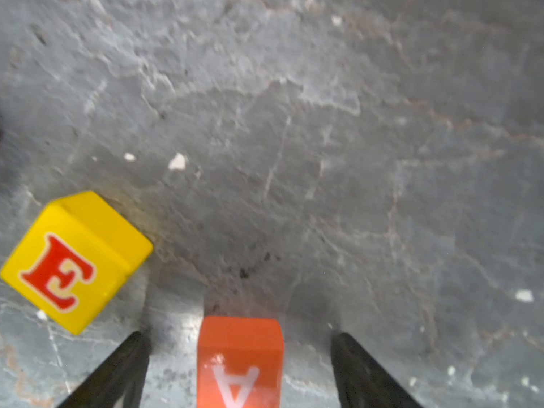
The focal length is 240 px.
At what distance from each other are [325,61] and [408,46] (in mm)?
25

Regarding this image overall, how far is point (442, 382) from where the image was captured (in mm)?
108

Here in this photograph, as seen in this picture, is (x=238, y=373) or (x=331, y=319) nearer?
(x=238, y=373)

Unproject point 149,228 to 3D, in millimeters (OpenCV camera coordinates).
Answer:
(-43, 8, 80)

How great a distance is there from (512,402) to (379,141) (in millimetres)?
119

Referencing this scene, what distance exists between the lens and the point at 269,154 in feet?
0.265

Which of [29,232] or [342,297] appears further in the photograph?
[342,297]

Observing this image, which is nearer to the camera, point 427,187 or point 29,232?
point 29,232

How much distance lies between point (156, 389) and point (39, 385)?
0.047 metres

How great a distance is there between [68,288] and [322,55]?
0.099m

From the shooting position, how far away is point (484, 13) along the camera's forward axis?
8.1cm

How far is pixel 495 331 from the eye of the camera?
0.105m

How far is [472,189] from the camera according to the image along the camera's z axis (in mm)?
92

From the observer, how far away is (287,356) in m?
0.097

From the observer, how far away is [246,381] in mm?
76

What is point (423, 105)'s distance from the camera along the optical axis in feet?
0.275

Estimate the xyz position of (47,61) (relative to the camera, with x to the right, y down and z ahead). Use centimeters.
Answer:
(-6.9, -4.1, 6.6)

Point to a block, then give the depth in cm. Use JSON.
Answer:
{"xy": [240, 374], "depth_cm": 7.6}
